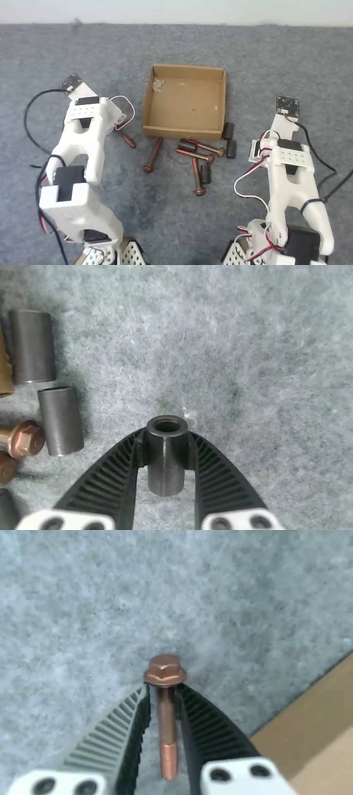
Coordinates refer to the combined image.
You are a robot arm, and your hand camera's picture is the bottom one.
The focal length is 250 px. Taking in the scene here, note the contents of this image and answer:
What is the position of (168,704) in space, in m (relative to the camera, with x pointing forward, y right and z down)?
(0.125, -0.002, 0.021)

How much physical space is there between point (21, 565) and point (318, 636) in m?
0.160

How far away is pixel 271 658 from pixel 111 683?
0.093 m

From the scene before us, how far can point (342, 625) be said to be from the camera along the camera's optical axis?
148mm

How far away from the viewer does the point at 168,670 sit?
0.115 metres

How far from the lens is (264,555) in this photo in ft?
0.420

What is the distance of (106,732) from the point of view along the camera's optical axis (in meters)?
0.094

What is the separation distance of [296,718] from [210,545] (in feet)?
0.352

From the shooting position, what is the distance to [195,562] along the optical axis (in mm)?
123

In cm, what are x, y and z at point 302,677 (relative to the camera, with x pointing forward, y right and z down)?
(15.5, 8.0, 1.0)

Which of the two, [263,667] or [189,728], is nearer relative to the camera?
[189,728]

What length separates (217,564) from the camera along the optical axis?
125 millimetres

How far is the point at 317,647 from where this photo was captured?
0.150 m

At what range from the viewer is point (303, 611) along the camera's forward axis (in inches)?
5.56

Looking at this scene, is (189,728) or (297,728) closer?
(189,728)

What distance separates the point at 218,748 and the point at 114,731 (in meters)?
0.039
